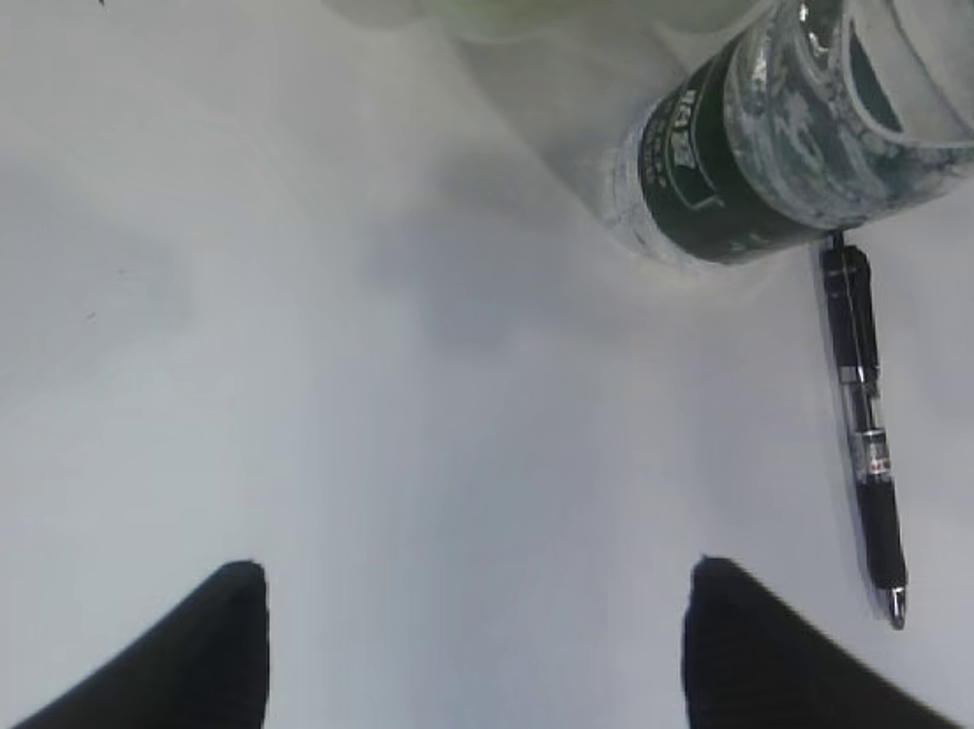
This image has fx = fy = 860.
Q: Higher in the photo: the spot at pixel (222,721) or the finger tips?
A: The finger tips.
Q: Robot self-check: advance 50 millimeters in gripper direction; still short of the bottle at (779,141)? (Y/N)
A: Y.
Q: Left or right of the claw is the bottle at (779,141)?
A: Right.
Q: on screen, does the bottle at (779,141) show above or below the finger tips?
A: Above.
